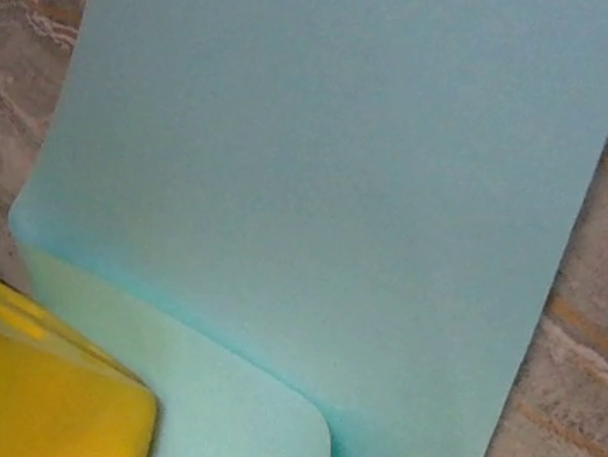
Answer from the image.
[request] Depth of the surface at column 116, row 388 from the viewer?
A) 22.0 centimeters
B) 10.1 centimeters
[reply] B
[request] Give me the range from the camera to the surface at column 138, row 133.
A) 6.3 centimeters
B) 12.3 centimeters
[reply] B
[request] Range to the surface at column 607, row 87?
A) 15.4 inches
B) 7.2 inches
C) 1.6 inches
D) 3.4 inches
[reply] D
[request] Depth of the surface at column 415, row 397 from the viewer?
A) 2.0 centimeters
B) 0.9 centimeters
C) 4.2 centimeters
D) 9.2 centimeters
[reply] D
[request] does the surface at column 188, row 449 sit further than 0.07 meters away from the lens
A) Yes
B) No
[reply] A
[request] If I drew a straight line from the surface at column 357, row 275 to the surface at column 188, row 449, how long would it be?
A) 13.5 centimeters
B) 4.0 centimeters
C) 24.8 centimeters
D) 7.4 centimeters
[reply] B
